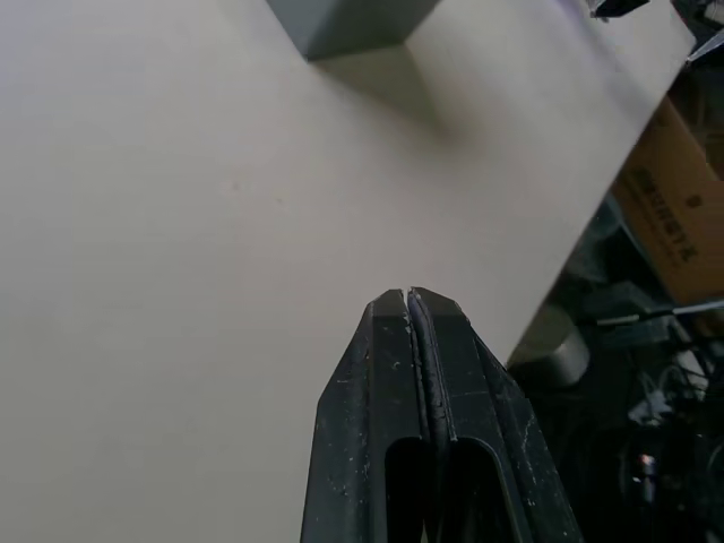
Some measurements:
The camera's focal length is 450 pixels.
Query: More than 80 mm between the camera and pixel (376, 165)?
Result: yep
Query: More than 500 mm between the camera and pixel (589, 32)?
Result: nope
Query: More than 560 mm between the camera and pixel (520, 139)?
Result: nope
Query: More than 400 mm between the camera and pixel (260, 104)?
Result: nope
Query: More than 50 mm between the camera and pixel (477, 398)?
Result: yep
